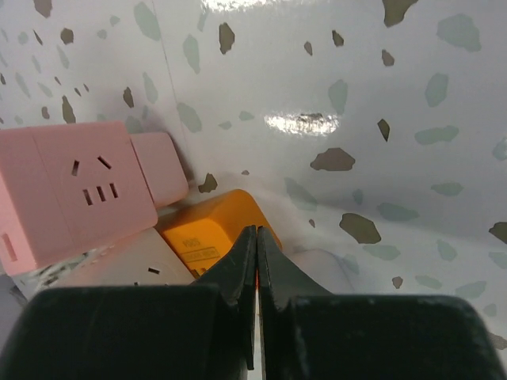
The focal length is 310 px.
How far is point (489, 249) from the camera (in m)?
0.129
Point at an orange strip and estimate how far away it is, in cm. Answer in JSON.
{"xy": [210, 230], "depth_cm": 16.6}
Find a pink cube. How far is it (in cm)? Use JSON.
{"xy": [71, 194], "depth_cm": 13.6}
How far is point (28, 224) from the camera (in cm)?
12.3
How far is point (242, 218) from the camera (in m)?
0.171
